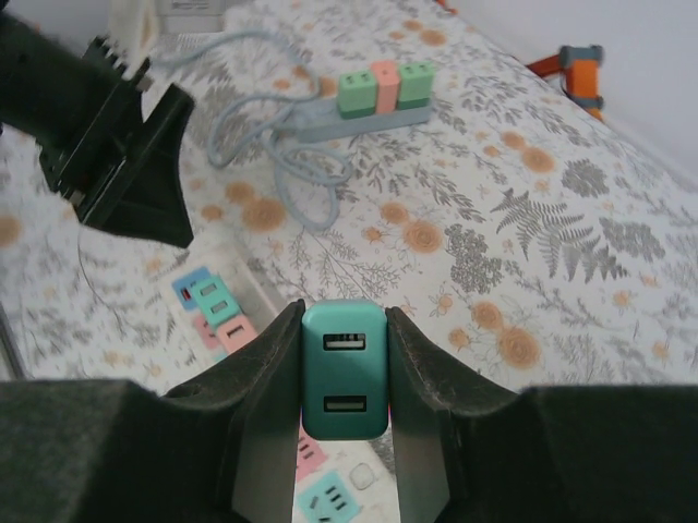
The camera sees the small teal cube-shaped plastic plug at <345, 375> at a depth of 11.9cm.
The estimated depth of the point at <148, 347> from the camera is 38.6cm.
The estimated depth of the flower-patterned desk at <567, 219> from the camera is 48.7cm.
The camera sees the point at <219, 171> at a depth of 49.3cm.
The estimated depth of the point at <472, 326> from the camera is 41.5cm.
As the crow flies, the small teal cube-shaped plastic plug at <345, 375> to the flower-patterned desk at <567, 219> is 45.1cm.
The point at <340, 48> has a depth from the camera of 62.0cm.
